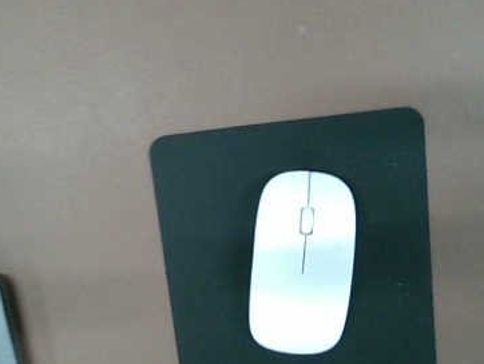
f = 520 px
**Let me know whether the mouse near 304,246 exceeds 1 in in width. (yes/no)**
yes

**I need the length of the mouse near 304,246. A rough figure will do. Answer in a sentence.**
The real-world length of the mouse near 304,246 comes to approximately 4 in.

